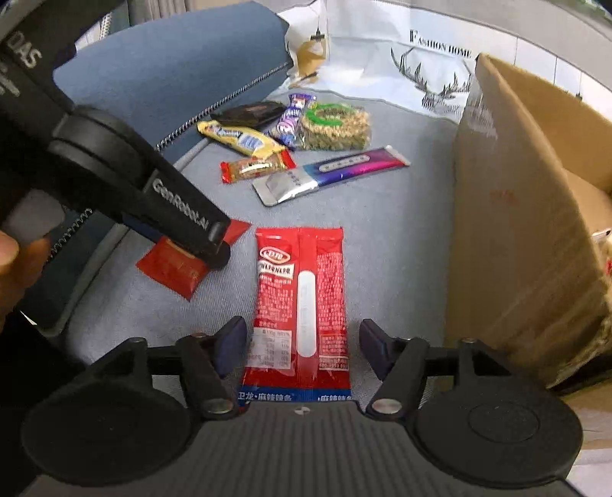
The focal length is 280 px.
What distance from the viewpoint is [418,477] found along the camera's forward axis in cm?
3.5

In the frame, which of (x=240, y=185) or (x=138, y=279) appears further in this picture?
(x=240, y=185)

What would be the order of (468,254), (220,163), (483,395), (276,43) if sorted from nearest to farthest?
(483,395)
(468,254)
(220,163)
(276,43)

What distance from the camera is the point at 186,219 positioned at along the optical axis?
0.114m

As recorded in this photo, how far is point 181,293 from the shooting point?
0.186 meters

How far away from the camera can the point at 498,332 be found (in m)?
0.093

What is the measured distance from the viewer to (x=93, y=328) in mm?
172

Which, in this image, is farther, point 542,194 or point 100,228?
point 100,228

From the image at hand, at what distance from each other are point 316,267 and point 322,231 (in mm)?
40

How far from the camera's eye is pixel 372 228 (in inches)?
8.87

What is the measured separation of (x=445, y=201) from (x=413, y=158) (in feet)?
0.233

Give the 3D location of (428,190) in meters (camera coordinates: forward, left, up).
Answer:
(0.256, -0.122, 0.065)

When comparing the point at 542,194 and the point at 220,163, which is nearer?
the point at 542,194

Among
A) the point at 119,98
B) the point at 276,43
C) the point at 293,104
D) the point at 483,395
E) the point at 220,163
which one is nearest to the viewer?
the point at 483,395

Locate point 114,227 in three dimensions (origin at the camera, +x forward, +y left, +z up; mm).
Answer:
(224, 176, 27)

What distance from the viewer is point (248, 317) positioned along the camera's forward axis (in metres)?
0.177

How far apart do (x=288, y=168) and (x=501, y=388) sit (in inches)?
9.81

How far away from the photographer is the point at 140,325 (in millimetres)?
175

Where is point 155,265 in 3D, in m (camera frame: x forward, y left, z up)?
(0.196, 0.112, -0.006)

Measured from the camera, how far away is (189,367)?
0.073 metres

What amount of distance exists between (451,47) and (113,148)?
587 mm

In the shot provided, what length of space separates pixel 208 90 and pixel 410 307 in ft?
1.055

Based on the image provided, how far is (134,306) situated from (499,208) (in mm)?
244
